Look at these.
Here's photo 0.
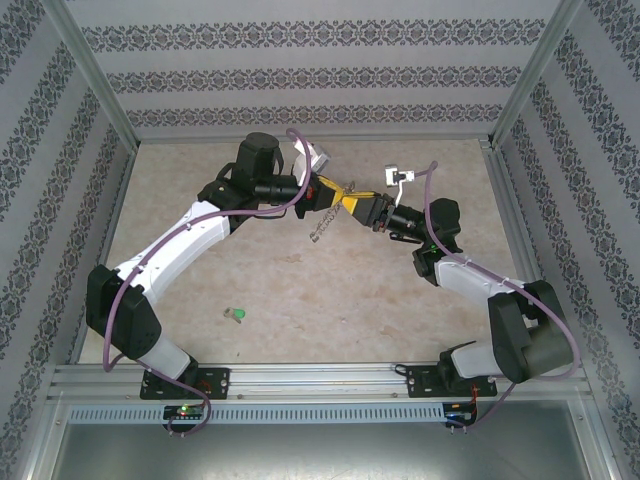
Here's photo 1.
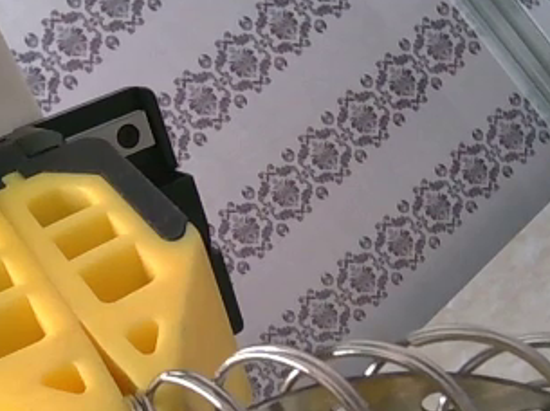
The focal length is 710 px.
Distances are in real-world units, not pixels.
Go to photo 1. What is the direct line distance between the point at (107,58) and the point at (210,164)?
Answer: 0.155 meters
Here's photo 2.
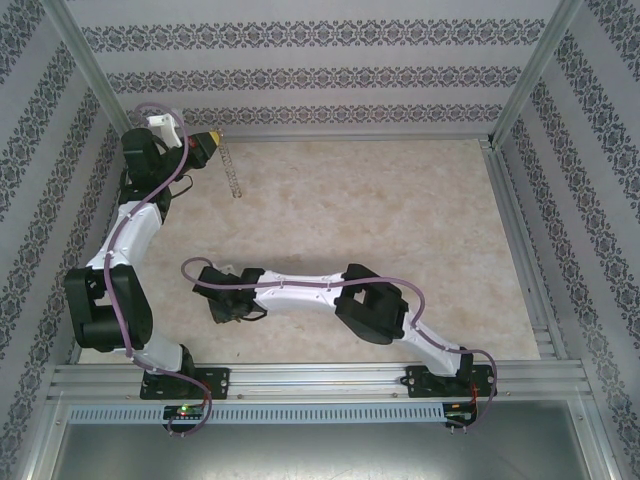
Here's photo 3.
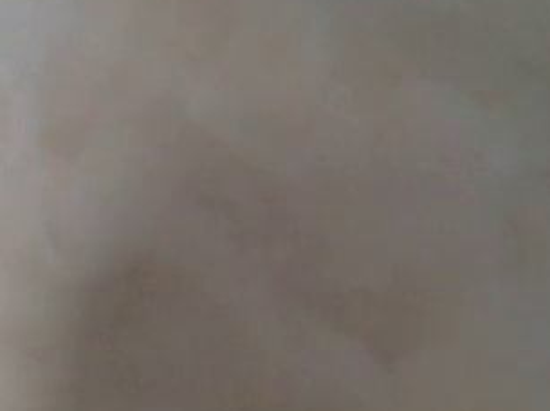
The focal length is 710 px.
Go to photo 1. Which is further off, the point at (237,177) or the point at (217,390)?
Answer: the point at (237,177)
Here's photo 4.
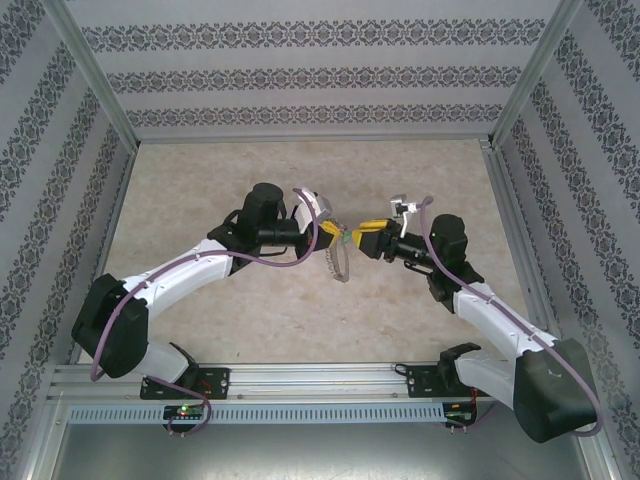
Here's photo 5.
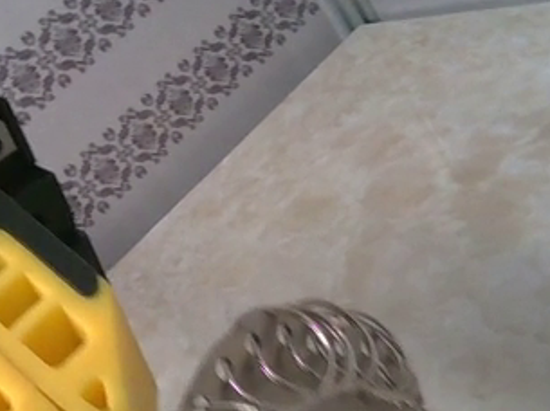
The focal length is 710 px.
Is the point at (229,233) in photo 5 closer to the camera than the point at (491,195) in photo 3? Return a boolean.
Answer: false
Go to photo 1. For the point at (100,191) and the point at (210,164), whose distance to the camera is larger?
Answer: the point at (210,164)
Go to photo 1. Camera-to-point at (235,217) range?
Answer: 0.781 meters
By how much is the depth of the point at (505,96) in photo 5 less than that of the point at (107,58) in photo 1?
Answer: 0.164 meters
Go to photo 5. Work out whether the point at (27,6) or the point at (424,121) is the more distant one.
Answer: the point at (27,6)
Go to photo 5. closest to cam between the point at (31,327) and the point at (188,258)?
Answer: the point at (31,327)
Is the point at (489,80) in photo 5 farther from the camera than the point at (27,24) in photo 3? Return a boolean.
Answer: true
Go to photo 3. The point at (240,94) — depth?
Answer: 0.096 meters
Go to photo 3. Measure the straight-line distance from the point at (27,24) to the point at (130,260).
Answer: 0.037 meters
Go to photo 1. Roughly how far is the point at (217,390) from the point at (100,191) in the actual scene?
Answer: 0.050 meters
